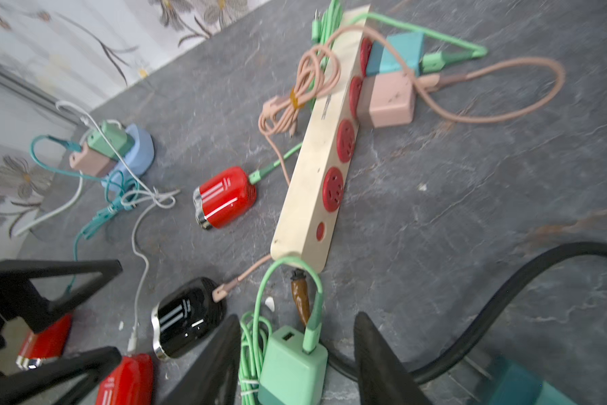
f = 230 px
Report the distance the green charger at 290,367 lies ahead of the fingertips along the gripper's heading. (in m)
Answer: around 0.028 metres
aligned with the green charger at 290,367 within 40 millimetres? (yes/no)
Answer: no
